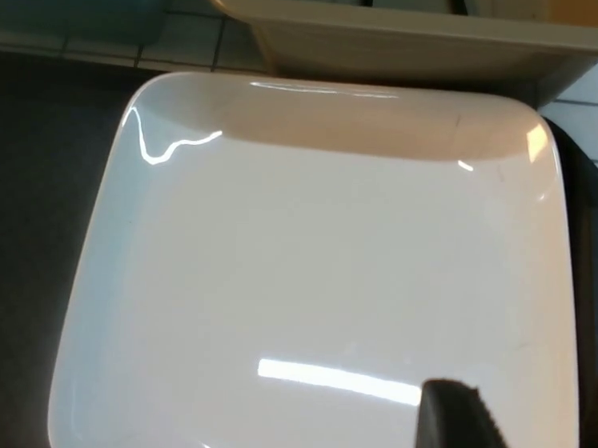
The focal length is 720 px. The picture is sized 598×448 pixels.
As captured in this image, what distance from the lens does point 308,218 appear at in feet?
1.285

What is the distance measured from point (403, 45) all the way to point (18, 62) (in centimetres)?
22.7

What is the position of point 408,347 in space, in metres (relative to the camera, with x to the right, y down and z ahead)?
(0.054, 0.061, 0.360)

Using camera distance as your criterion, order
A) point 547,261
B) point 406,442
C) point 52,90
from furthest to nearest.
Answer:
point 52,90, point 547,261, point 406,442

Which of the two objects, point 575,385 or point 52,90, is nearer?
point 575,385

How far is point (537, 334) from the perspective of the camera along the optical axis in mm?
362

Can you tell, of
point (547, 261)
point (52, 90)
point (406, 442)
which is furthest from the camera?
point (52, 90)

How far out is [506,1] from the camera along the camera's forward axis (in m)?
0.471

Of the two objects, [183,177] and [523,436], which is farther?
[183,177]

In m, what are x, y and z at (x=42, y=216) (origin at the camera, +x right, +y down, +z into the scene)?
(-0.139, -0.004, 0.389)

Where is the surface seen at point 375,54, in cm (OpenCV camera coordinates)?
(4.0, -8.8, 38.2)

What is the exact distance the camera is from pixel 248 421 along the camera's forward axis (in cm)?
34.0

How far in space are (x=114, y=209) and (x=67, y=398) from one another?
103 mm

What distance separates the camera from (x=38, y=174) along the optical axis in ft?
1.315

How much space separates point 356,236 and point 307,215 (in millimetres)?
29

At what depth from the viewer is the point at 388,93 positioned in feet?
1.323

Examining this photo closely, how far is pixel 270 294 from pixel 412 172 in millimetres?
107

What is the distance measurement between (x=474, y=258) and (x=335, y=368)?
0.095 m

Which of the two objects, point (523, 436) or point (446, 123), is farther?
point (446, 123)

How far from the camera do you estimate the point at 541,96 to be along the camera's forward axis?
0.418 meters

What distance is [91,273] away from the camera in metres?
0.369

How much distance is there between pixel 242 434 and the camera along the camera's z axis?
0.337 m

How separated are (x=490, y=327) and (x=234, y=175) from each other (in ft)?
0.515
